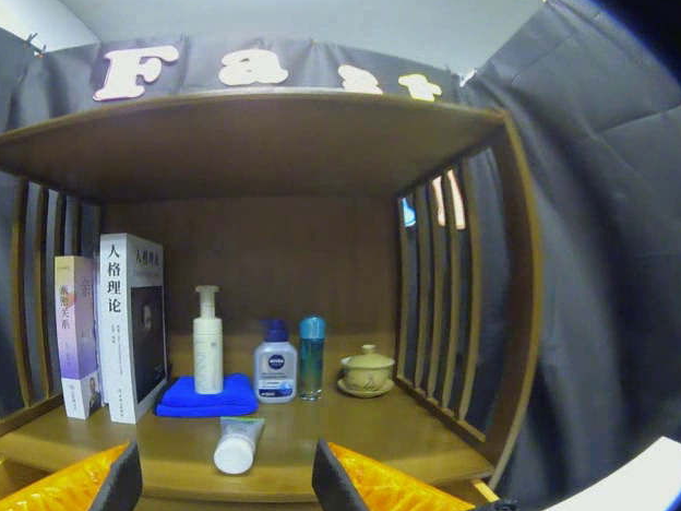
In the actual world, the counter near (180, 463) is how far from the lidded cup near (366, 370)? Tell me briefly.
Around 12 inches.

Tell me the distance between the camera and the lidded cup near (366, 370). Tell me briefly.
Looks like 20 inches.

What's the depth of the blue cloth near (208, 405) in this frame? Tell me briefly.
Somewhere near 15 inches.

Please estimate how far the white tube near (239, 444) lies from the blue cloth near (208, 405). Tell me briefly.
Approximately 6 inches.

